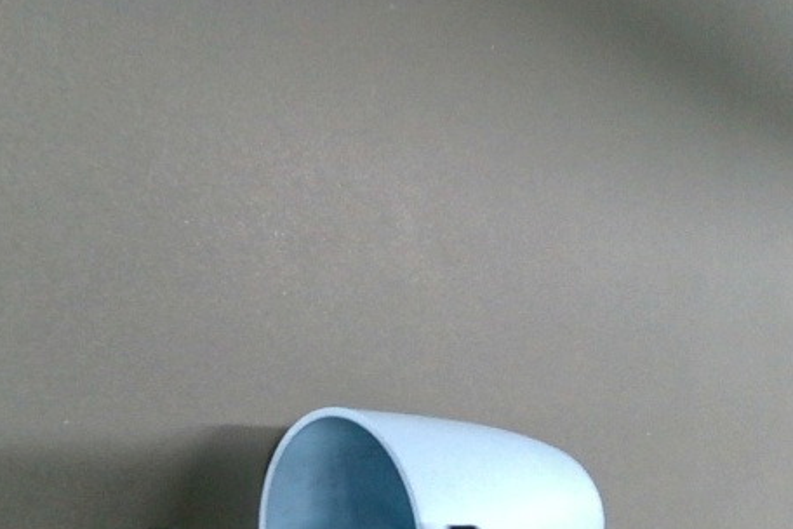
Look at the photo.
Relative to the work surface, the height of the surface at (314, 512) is 1.0 inches.
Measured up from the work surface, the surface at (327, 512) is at 1.0 inches.
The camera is 7.8 inches above the work surface.
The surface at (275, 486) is 0.6 inches above the work surface.
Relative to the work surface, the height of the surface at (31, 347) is 0.0 inches.
